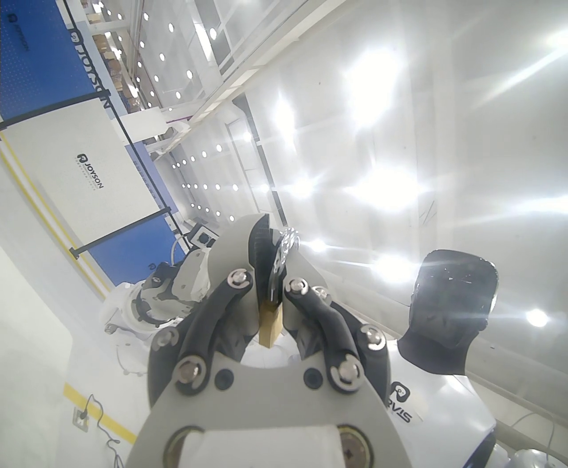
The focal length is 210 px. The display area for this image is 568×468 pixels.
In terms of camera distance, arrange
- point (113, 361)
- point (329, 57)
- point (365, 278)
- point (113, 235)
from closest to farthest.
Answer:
point (113, 361) < point (113, 235) < point (329, 57) < point (365, 278)

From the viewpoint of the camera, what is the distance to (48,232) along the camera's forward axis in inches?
83.23

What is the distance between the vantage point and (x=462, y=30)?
10.731 feet

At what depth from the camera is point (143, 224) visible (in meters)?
2.69

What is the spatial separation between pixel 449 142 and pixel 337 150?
2.73 metres

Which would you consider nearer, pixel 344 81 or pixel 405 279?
pixel 344 81

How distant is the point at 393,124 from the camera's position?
4927 mm

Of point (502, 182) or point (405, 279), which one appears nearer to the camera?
point (502, 182)

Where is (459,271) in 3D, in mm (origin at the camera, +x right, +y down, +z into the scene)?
(423, 88, 468)

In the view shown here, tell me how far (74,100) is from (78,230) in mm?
1403

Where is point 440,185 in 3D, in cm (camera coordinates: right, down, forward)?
(384.7, -112.8, 479.9)

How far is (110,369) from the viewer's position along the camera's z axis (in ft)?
5.88

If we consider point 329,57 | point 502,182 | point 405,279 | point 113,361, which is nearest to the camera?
point 113,361

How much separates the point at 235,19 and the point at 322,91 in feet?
11.37

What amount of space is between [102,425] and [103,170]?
238.7 centimetres

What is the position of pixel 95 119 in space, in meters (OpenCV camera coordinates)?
(-1.950, -1.227, 2.150)

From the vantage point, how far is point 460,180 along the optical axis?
4.44 m

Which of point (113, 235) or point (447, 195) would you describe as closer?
point (113, 235)

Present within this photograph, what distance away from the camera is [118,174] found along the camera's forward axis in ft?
7.87

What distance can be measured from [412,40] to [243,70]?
14.513 ft

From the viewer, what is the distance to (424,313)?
1.566 feet

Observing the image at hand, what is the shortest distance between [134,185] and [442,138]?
5.80 metres

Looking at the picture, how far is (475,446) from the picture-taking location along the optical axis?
0.940 feet
